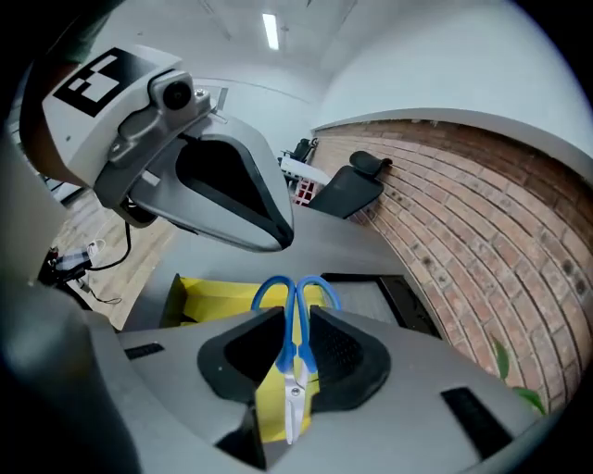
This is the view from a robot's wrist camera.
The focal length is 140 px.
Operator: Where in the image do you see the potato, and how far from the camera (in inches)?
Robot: I can't tell, because I don't see any potato.
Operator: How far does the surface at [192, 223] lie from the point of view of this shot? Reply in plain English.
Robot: Its depth is about 2.4 in.
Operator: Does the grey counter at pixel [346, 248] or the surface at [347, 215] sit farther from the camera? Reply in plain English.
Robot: The surface at [347, 215] is further away.
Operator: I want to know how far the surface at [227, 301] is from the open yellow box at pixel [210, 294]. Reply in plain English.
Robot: Around 1.0 in.
